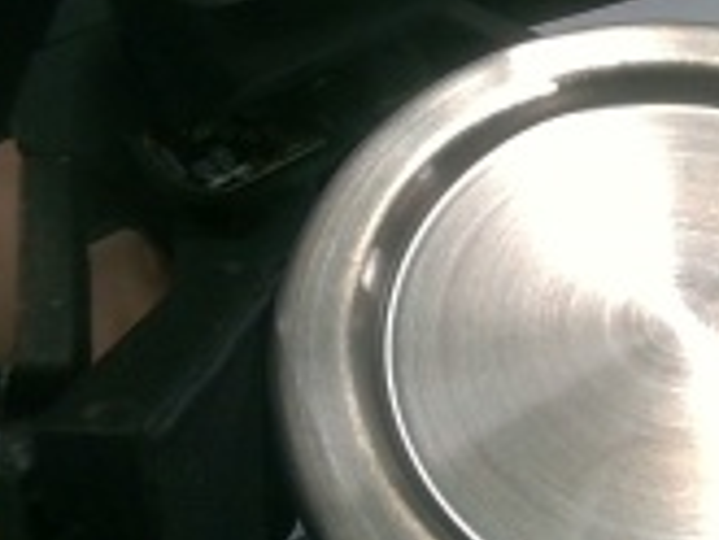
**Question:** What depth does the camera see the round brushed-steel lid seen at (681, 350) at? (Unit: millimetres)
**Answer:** The round brushed-steel lid seen at (681, 350) sits about 75 millimetres away.

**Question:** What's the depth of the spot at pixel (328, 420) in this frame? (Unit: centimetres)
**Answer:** The spot at pixel (328, 420) sits about 7.5 centimetres away.

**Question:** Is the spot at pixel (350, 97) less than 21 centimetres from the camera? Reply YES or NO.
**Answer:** YES

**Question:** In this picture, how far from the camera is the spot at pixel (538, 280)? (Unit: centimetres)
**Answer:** Around 7.9 centimetres.

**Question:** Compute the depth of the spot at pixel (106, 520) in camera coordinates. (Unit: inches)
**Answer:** Maybe 2.7 inches.

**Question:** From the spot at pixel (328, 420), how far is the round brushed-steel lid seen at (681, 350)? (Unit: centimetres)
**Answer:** The distance is about 2.9 centimetres.

